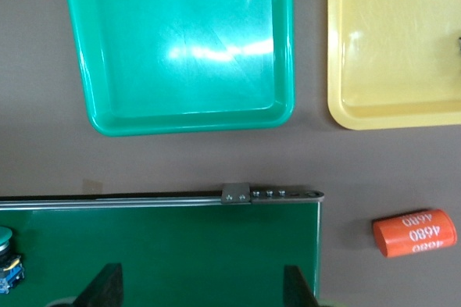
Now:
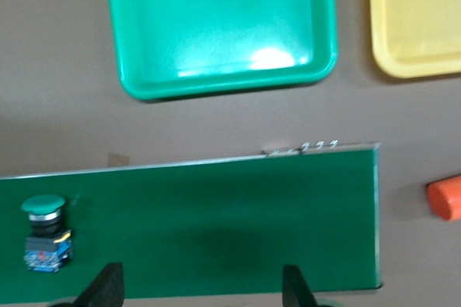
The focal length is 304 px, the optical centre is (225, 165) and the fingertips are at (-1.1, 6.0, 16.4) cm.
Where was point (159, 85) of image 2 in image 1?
[127, 123]
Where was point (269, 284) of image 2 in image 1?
out of view
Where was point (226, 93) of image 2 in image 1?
[192, 132]
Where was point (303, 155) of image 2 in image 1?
[254, 204]
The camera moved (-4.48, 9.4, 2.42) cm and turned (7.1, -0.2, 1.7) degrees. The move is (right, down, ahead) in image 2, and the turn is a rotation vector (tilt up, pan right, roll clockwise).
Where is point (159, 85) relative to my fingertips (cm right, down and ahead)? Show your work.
In image 1: (127, 123)
Lens distortion: small
Corrected for the turn = (127, 123) rotated by (-7.1, 0.2, -1.7) degrees = (128, 164)
Disparity in y = 164 - 85 = 79 px
Pixels from centre = 164 - 165 = -1 px
Depth = (focal length * move down - pixels from centre * move ahead) / disparity = (304 * 9.4 - (-1) * 2.42) / 79 = (2857.6 - (-2.42)) / 79 = 2860.02 / 79 = 36.2 cm
Right of the camera = (x - centre x) * depth / focal length = (159 - 225) * 36.2 / 304 = -7.9 cm
Down from the camera = (y - centre y) * depth / focal length = (85 - 165) * 36.2 / 304 = -9.5 cm
Offset = (right, down, depth) - fingertips = (-7.9, -9.5, 36.2) - (-1.1, 6.0, 16.4) = (-6.8, -15.5, 19.8) cm
Would the fingertips close on that exact spot? no
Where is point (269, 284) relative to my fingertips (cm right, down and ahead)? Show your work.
In image 1: out of view, so can't triangulate
Depth ≈ 32.6 cm
Right of the camera ≈ 4.8 cm
Down from the camera ≈ 12.9 cm
Offset = (right, down, depth) - fingertips = (4.8, 12.9, 32.6) - (-1.1, 6.0, 16.4) = (5.9, 6.9, 16.2) cm
Would the fingertips close on that exact spot? no
